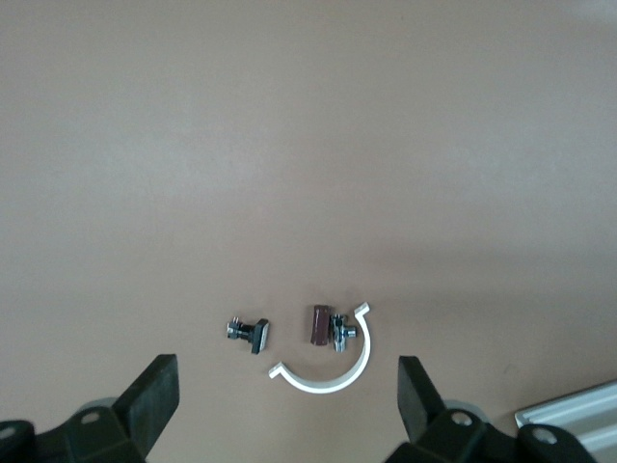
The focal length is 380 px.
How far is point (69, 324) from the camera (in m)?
0.615
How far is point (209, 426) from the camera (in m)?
0.636
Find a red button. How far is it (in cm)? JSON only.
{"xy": [321, 326], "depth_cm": 60.0}
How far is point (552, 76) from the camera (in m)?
0.591
